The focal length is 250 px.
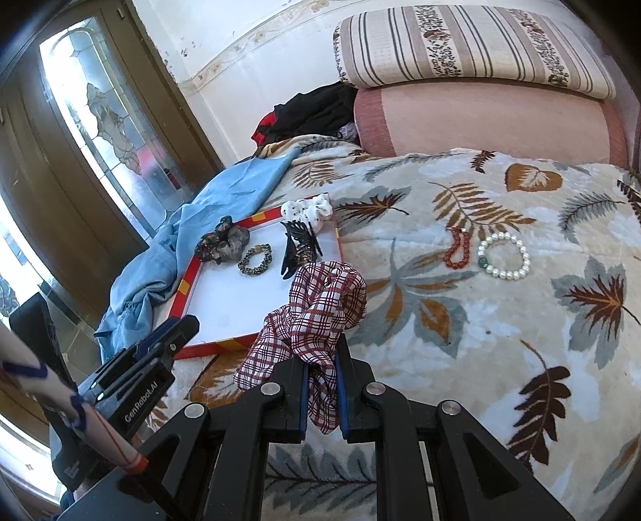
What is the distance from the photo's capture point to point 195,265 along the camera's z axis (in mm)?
413

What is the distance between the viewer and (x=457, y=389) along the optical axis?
0.535 feet

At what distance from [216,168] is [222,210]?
2.477 ft

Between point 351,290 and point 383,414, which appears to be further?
point 351,290

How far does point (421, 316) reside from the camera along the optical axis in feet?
0.74

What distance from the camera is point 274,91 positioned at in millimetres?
816

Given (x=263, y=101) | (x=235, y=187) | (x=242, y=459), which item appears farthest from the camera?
(x=263, y=101)

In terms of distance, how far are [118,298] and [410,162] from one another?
0.73 m

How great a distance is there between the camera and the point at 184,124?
3.059 feet

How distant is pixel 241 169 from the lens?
708mm

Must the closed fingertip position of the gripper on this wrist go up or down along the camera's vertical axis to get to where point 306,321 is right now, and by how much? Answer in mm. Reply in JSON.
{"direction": "up", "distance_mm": 19}

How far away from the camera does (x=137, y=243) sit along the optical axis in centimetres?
86.5

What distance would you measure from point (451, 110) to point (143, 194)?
46.72 inches

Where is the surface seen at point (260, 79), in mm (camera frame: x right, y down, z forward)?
(-238, -843, 785)

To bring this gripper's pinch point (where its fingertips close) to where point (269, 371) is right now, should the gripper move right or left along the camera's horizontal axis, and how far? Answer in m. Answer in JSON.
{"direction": "left", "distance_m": 0.025}

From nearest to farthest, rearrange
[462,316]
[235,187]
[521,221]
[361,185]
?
[462,316] → [521,221] → [361,185] → [235,187]

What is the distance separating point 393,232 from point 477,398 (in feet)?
0.75

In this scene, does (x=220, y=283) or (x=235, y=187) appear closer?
(x=220, y=283)

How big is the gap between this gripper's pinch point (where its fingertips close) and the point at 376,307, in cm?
13.9

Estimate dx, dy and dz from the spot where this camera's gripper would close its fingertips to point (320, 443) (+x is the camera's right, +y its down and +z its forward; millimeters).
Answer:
(3, 100, 41)

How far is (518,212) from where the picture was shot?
25.1 centimetres

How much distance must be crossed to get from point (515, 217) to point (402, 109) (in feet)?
1.29

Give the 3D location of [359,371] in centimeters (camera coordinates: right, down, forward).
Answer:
(1.6, 3.4, 8.3)

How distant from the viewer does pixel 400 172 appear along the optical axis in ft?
1.43

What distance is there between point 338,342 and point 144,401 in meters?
0.12

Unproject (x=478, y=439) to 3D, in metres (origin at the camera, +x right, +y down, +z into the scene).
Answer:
(0.044, 0.044, 0.045)

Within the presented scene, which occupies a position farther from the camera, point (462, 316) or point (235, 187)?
point (235, 187)
